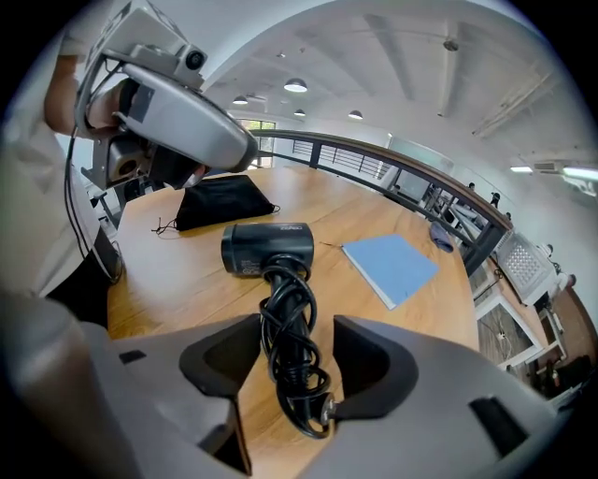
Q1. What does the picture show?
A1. A gripper's jaws reach around a black hair dryer with its cord wrapped around the handle, on a wooden table.

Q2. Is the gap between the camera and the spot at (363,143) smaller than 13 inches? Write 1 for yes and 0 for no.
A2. 0

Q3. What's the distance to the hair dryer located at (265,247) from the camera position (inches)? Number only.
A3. 6.3

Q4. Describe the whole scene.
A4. A wooden table holds a black hair dryer, a black cloth bag and a blue notebook-like item, with the gripper's grey jaws in the foreground. At the upper left, a person holds another grey device fitted with a camera. Behind the table are a railing and a large white room with ceiling lights.

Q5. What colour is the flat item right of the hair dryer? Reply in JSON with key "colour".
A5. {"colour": "blue"}

